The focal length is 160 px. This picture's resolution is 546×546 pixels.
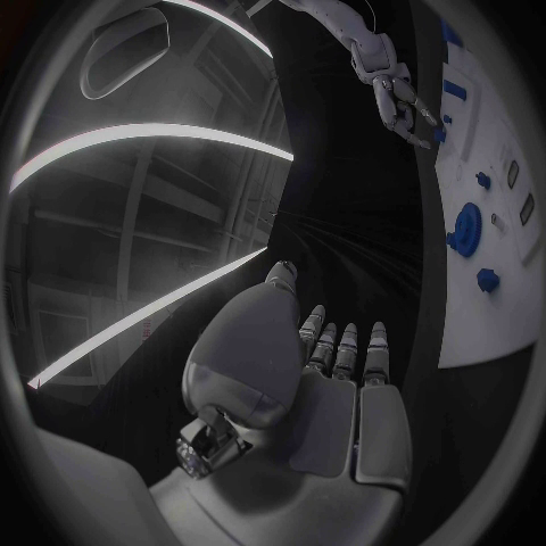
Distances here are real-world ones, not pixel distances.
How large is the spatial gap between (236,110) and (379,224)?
9.225ft

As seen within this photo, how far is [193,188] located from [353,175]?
231.0 centimetres

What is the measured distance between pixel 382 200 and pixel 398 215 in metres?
0.14

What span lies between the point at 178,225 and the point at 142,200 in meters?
0.69

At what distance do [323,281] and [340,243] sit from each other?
0.27 meters

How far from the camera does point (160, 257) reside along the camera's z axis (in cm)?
211.7

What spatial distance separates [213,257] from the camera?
2986mm

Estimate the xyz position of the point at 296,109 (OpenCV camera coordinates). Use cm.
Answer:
(17.1, -111.0, 103.6)

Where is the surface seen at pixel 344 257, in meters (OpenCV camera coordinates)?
(0.451, -0.085, 0.977)

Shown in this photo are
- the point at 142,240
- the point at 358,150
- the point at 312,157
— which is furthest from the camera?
the point at 142,240

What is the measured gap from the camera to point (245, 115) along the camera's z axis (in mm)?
2362

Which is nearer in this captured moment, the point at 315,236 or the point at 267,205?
the point at 315,236

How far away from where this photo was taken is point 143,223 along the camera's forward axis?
1.74m

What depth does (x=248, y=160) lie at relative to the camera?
8.316 feet

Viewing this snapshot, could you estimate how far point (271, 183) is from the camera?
11.636 ft

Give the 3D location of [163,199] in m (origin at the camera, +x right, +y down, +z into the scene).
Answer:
(-1.436, -0.755, 1.596)

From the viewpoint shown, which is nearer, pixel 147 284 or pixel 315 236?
pixel 315 236

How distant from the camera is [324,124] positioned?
3.237ft

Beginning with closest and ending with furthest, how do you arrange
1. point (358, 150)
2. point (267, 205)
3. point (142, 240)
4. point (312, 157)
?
point (358, 150) → point (312, 157) → point (142, 240) → point (267, 205)

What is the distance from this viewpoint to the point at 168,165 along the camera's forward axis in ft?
5.64

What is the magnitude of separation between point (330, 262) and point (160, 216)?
2400 mm

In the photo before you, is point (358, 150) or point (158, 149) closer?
point (358, 150)

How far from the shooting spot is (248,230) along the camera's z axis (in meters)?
3.35
